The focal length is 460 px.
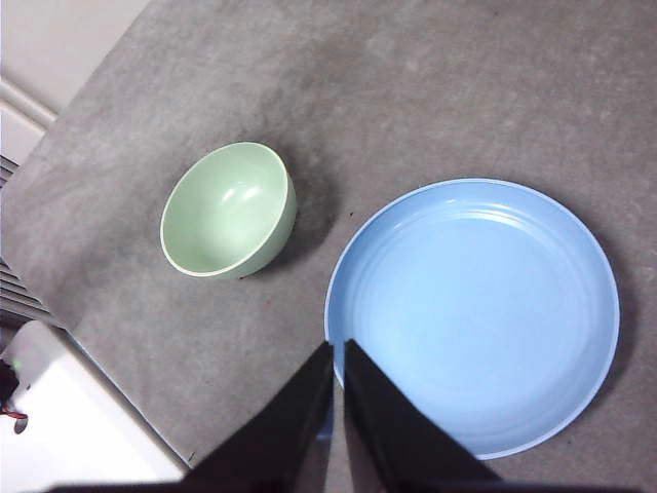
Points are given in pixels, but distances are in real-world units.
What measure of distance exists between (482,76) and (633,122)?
132 millimetres

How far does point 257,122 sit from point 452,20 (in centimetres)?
23.1

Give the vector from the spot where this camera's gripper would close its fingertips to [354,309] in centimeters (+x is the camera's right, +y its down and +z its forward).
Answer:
(1.3, 2.2, 24.7)

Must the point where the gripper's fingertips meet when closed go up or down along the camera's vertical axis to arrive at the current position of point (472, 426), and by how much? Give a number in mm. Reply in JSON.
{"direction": "down", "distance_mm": 89}

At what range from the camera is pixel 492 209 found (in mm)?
357

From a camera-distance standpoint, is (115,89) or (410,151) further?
(115,89)

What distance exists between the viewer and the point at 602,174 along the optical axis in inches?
13.62

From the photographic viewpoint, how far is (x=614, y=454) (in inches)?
10.90

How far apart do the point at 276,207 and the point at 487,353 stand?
0.233 meters

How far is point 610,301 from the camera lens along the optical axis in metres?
0.290

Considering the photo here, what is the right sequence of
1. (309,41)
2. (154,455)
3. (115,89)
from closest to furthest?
(154,455) < (309,41) < (115,89)

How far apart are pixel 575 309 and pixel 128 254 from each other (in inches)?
17.65

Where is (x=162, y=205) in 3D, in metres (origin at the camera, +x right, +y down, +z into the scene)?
(-0.200, -0.045, 0.534)

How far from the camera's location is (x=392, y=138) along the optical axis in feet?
1.435

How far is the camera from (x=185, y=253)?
0.431 m

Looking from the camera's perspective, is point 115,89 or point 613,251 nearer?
point 613,251

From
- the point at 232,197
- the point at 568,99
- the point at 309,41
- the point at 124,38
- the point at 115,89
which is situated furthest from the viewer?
the point at 124,38

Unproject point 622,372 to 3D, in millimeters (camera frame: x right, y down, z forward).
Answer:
(180, 80, 293)

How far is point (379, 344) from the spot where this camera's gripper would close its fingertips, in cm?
23.7

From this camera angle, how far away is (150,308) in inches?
18.77

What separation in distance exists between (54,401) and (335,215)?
0.349 m

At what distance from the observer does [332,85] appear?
19.64 inches

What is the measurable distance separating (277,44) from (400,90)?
0.644 feet

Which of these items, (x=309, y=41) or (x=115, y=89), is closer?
(x=309, y=41)

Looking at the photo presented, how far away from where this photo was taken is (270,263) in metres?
0.438

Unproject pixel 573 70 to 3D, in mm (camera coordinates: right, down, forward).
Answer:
(198, -146, 389)

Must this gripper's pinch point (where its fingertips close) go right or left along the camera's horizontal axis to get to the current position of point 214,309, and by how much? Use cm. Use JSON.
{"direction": "left", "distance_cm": 11.8}
